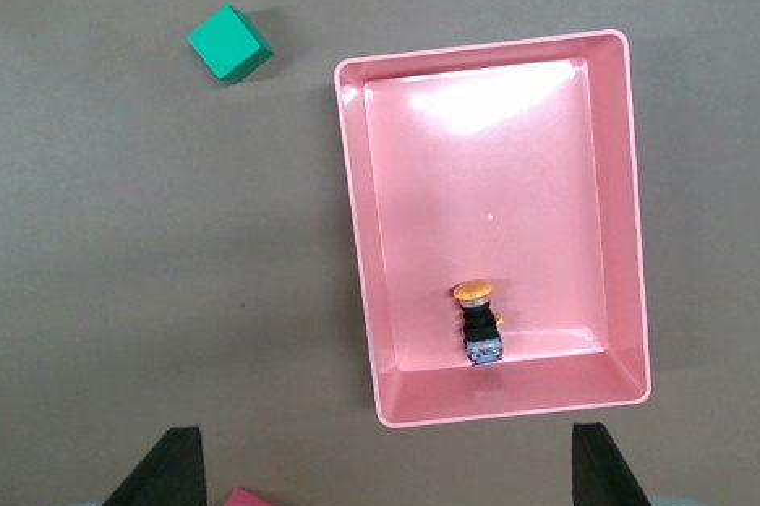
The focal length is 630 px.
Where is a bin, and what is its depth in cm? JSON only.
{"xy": [621, 221], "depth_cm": 56.8}
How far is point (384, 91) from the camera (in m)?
0.612
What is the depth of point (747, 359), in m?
0.642
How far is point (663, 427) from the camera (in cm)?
65.4
